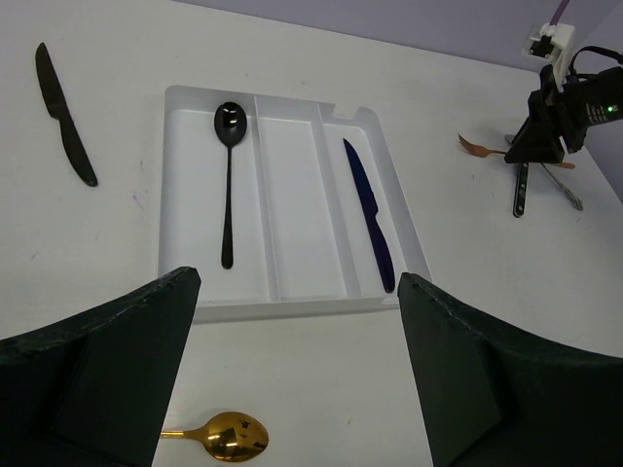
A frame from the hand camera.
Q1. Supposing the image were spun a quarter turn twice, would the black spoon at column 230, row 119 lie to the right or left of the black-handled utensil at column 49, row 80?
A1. left

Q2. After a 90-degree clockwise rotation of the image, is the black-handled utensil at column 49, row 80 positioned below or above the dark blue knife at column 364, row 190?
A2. above

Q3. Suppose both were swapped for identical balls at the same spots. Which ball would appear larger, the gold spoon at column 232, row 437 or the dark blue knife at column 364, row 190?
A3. the gold spoon

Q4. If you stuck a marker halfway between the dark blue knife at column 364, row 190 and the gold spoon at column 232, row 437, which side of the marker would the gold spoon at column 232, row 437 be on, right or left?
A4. left

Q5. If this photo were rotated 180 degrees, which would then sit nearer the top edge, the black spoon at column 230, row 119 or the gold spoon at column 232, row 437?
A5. the gold spoon

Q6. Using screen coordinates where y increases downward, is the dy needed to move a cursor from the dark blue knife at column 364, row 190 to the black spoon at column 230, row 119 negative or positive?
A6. negative

